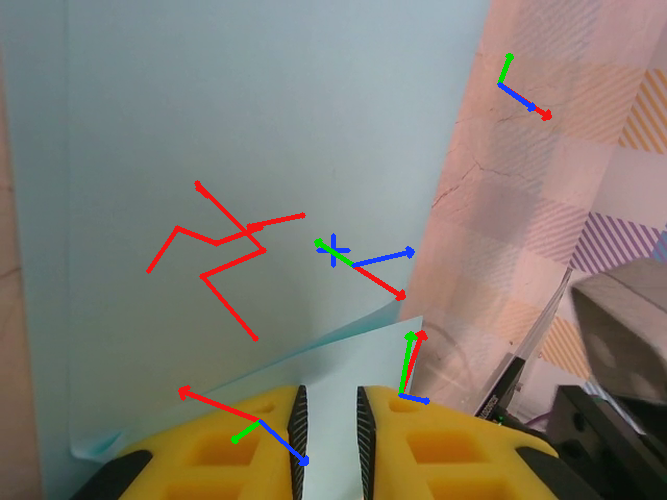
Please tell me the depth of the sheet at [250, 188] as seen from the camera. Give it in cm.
6.5 cm
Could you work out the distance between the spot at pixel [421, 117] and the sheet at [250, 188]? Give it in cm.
5.2 cm
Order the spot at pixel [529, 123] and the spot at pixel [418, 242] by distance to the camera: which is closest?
the spot at pixel [418, 242]
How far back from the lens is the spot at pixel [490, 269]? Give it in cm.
20.6 cm
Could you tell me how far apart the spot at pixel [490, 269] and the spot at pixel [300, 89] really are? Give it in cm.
16.9 cm
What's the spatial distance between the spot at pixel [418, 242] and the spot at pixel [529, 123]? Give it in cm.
8.7 cm
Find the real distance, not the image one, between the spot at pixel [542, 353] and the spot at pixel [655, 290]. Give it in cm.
62.9 cm
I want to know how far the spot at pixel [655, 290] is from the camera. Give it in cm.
10.6 cm
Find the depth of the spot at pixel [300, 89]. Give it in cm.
6.5 cm
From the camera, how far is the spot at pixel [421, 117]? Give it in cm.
9.7 cm
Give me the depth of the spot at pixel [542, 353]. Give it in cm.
65.6 cm
